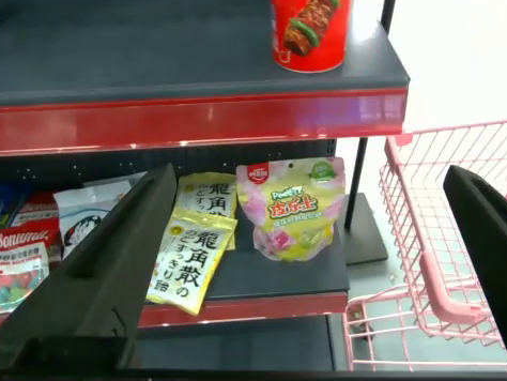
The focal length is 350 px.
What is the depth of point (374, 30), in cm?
33.9
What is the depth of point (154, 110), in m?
0.284
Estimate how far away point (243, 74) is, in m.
0.292
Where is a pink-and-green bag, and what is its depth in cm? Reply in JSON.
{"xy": [298, 210], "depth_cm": 56.0}
